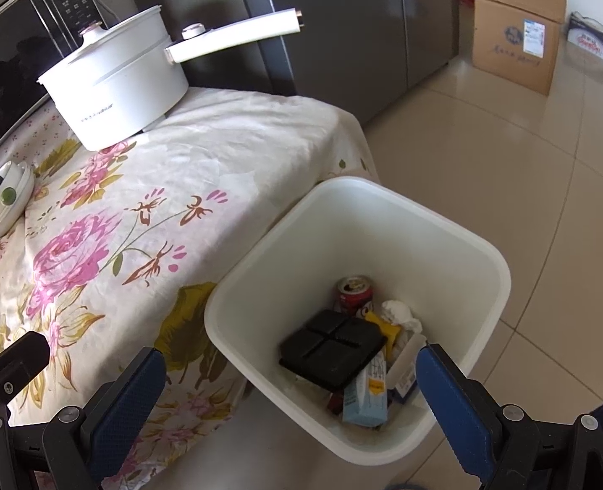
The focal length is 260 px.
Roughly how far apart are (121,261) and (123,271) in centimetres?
1.4

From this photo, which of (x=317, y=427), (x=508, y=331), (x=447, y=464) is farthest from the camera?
(x=508, y=331)

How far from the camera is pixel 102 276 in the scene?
0.232 m

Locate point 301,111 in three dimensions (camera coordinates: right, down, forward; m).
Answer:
(0.001, -0.152, 0.315)

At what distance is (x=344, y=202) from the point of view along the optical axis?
0.329 meters

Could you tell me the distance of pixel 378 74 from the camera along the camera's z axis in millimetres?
644

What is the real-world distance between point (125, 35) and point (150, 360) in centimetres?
41.8

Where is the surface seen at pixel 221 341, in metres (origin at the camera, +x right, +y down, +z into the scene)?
(-0.067, 0.081, 0.233)

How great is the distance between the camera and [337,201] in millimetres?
326

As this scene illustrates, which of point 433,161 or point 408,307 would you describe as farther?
point 433,161

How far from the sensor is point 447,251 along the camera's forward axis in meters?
0.276

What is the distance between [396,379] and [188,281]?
314 millimetres

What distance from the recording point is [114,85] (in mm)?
307

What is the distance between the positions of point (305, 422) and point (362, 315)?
0.839ft

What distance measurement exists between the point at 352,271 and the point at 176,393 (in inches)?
11.67

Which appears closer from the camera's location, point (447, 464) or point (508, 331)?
point (447, 464)

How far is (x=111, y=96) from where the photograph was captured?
316 mm

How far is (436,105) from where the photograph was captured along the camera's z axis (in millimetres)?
797

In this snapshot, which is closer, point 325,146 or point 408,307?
point 325,146

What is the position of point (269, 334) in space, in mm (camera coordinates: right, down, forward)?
(-39, 110, 350)

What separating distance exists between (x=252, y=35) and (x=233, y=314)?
37.1 cm

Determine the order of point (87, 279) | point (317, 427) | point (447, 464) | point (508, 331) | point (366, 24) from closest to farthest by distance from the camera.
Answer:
point (317, 427)
point (87, 279)
point (447, 464)
point (508, 331)
point (366, 24)

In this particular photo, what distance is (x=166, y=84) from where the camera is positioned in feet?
1.219
